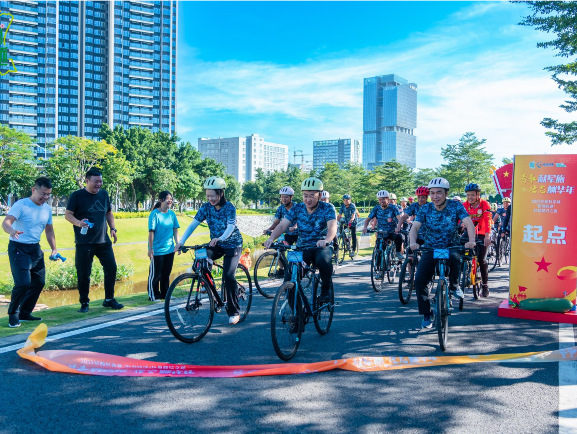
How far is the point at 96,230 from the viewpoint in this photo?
23.0ft

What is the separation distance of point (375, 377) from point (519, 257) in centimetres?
421

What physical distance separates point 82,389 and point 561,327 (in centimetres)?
619

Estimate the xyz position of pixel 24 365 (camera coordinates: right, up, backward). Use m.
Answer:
(-2.54, -1.43, -4.47)

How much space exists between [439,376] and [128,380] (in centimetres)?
289

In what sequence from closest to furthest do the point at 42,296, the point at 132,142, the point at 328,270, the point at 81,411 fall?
the point at 81,411 < the point at 328,270 < the point at 42,296 < the point at 132,142

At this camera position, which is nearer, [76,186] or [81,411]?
[81,411]

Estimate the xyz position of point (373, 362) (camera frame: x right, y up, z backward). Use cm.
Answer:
(86, -149, -474)

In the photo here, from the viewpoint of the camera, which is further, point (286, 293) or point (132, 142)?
point (132, 142)

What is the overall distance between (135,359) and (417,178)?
75.8 metres

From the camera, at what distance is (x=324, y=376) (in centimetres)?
440

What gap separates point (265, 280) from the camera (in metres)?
8.88

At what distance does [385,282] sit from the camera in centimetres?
1034

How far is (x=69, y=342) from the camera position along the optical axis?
519cm

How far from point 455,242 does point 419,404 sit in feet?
9.86

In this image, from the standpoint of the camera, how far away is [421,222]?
635cm

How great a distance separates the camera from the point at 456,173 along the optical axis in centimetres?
5609

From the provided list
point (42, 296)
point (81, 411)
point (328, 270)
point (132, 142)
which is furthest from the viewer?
point (132, 142)

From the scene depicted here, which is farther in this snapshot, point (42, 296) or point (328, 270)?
point (42, 296)

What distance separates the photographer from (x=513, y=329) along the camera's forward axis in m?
6.42

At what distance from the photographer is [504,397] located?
399cm

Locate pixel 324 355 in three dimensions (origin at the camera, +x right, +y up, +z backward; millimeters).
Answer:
(391, -1501, -5023)

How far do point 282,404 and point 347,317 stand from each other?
3.29 meters
